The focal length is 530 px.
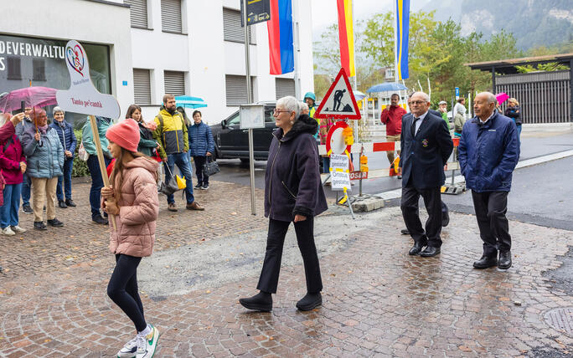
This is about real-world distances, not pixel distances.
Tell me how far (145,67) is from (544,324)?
20.1 m

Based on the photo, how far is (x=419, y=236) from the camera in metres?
6.70

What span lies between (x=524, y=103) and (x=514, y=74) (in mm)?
1920

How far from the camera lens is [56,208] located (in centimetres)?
1051

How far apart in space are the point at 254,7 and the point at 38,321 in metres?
6.42

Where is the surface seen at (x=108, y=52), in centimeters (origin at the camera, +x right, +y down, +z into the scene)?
(-617, -440, 1847)

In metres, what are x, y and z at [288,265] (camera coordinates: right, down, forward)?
(0.02, 1.02, 6.29)

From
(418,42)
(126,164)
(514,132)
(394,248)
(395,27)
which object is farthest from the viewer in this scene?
(418,42)

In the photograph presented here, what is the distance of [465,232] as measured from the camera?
25.5 ft

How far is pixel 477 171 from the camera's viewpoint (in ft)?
19.5

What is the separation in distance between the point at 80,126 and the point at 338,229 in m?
12.1

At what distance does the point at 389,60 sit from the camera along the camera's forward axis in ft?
150

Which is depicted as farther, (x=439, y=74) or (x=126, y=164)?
(x=439, y=74)

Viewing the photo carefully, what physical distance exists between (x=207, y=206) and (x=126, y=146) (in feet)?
21.7

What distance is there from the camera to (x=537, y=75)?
33.2 meters

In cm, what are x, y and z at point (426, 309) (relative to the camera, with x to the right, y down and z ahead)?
(127, 119, 482)

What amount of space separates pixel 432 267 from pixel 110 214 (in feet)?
12.4

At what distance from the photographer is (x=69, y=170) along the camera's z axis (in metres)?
10.4

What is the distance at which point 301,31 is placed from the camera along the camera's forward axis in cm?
3002

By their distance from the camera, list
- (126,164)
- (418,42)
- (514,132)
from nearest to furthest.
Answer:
1. (126,164)
2. (514,132)
3. (418,42)

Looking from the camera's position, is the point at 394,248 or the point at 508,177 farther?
the point at 394,248

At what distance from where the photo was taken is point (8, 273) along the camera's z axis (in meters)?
6.26

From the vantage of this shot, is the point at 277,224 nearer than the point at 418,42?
Yes
